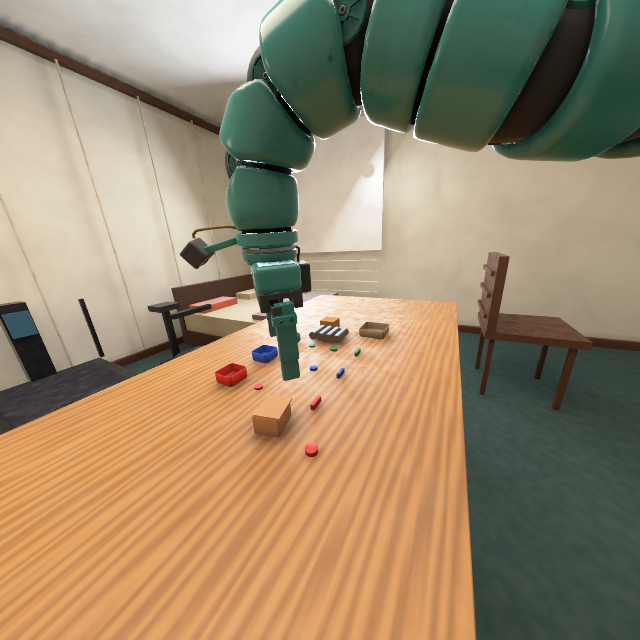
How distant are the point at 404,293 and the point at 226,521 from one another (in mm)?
3091

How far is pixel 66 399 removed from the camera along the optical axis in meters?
1.519

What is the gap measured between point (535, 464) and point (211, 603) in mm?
1579

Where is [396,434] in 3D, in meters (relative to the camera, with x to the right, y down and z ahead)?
(0.134, 0.200, 0.409)

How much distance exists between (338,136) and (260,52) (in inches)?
129.76

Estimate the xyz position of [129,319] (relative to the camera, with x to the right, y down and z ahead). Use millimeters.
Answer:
(-2034, -5, 2494)

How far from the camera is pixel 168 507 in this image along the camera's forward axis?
0.312 metres

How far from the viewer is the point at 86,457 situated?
398 mm

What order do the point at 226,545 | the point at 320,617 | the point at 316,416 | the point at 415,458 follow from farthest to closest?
the point at 316,416 → the point at 415,458 → the point at 226,545 → the point at 320,617

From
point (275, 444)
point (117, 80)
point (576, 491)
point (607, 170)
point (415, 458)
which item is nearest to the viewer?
point (415, 458)

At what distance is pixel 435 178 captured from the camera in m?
2.554

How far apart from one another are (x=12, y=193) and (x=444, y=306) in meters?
3.120

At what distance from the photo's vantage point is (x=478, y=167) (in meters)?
2.362

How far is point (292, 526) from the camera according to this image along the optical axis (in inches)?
11.15

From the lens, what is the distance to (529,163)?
218.7 centimetres

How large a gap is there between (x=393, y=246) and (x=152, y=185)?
9.337ft

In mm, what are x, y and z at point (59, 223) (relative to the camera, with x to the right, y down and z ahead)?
(-2211, -819, 1983)

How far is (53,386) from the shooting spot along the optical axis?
168.4 cm

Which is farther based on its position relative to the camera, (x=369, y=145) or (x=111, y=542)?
(x=369, y=145)

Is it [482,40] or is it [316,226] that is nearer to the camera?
[482,40]

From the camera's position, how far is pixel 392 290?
3.127 metres

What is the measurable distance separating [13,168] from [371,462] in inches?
120.85

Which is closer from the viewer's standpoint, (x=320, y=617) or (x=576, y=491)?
(x=320, y=617)
